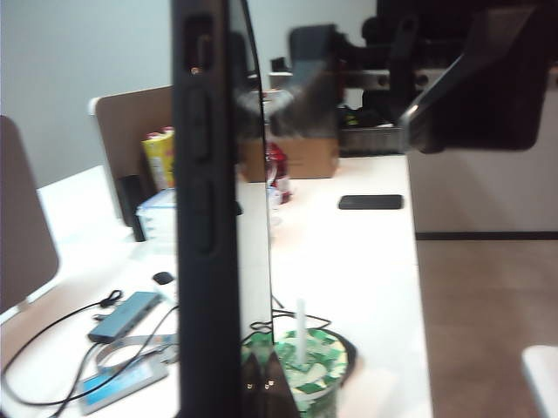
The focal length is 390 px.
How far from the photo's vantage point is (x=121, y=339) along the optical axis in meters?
0.607

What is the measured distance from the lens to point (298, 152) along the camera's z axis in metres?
1.305

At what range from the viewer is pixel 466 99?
0.165 metres

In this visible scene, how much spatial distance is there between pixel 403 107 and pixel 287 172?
91.2cm

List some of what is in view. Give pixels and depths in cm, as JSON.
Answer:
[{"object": "black phone", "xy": [210, 219], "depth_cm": 5.9}]

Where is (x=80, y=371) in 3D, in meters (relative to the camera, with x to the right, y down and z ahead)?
(-0.287, 0.225, 0.554)

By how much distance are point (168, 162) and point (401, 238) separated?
61.2 centimetres

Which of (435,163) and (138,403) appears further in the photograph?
(435,163)

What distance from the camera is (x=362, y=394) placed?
18.45 inches

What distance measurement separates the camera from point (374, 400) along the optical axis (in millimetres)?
460

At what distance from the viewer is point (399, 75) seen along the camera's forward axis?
205 mm

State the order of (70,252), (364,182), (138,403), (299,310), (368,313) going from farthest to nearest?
(364,182) > (70,252) > (368,313) > (138,403) > (299,310)

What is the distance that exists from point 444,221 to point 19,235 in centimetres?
219.7

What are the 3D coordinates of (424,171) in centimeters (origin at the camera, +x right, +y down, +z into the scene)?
(79.3, -22.5, 228.5)

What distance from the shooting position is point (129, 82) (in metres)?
2.438

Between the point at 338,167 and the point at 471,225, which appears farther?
the point at 471,225

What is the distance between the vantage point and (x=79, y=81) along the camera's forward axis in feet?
8.306

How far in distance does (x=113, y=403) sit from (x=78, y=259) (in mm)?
512
